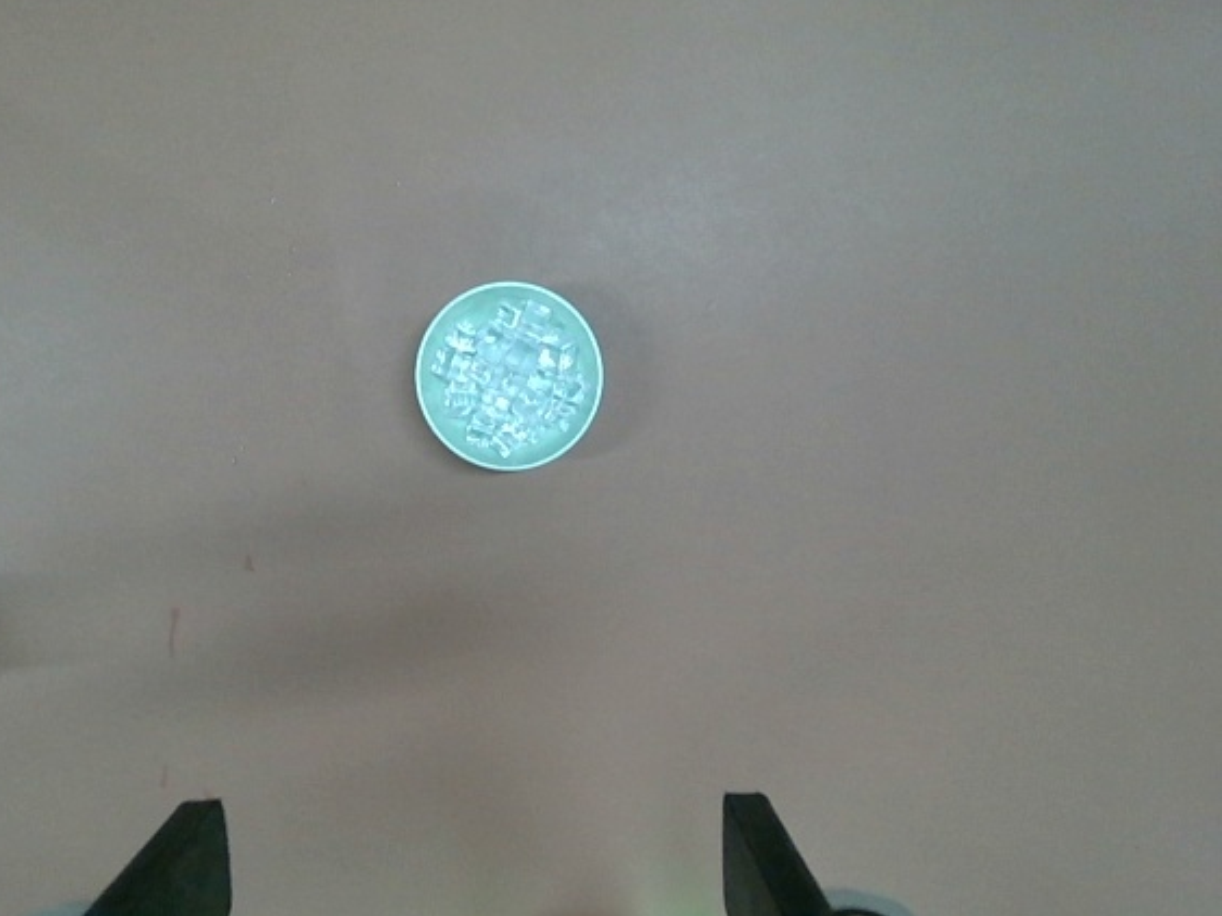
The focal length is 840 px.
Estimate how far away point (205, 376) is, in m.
0.654
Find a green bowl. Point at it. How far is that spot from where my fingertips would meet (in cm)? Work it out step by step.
Where the fingertips would meet: pixel (476, 810), depth ~ 16.4 cm
Green bowl: pixel (511, 370), depth ~ 62.4 cm
Ahead = object depth - fingertip depth = 62.4 - 16.4 = 46.0 cm
Right of the fingertips ~ -0.5 cm
Down from the fingertips ~ -16.0 cm
Straight-line distance = sqrt(ahead**2 + right**2 + down**2) = sqrt(46.0**2 + (-0.5)**2 + (-16.0)**2) = 48.7 cm
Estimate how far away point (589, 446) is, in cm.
66.4
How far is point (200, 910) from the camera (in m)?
0.137
